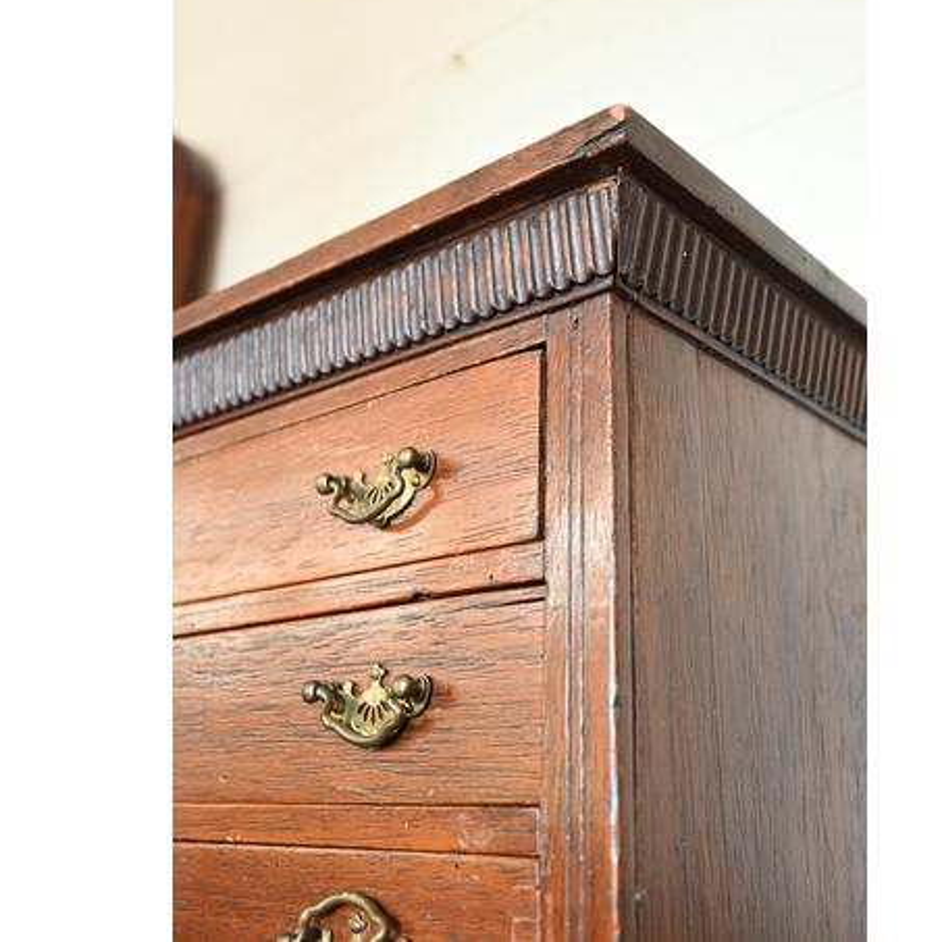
**From where this photo was taken, how far away is the drawer front at x=294, y=522?
a: 33.7cm
b: 229.3cm
c: 63.9cm
d: 121.0cm**
d

